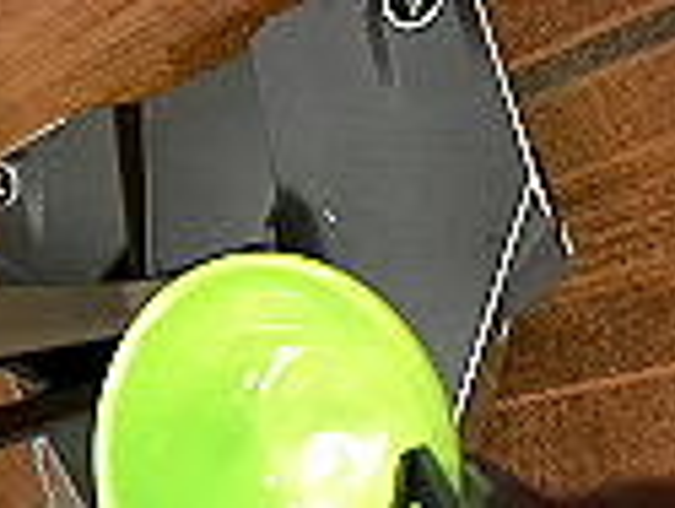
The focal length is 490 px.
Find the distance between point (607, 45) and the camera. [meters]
0.625m.
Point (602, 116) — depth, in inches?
24.7in.
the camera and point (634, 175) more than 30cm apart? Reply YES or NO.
YES.
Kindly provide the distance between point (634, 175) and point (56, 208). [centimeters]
72.3cm.
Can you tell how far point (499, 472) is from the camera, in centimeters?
12.1cm.
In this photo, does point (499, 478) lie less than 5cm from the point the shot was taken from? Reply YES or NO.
NO.
